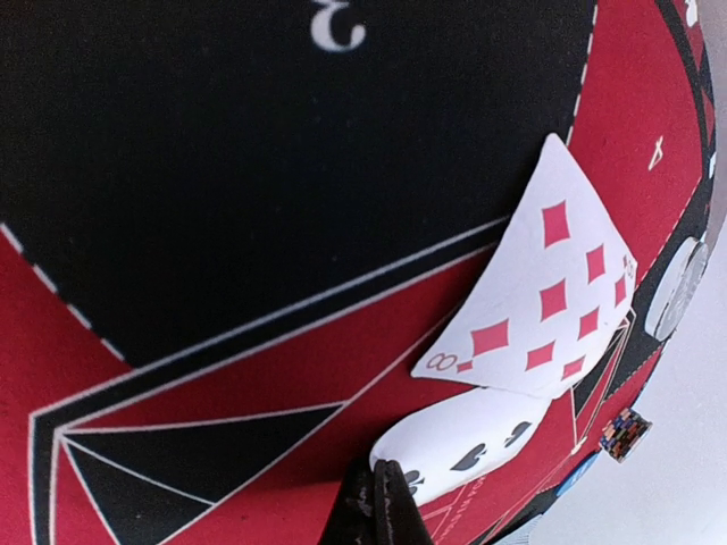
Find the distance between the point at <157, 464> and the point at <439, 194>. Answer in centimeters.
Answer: 7.5 centimeters.
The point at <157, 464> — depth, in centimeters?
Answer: 6.2 centimeters.
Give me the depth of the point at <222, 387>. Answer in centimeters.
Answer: 6.2 centimeters.
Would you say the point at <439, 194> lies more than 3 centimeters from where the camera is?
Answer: Yep.
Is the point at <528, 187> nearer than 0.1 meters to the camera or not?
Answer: Yep.
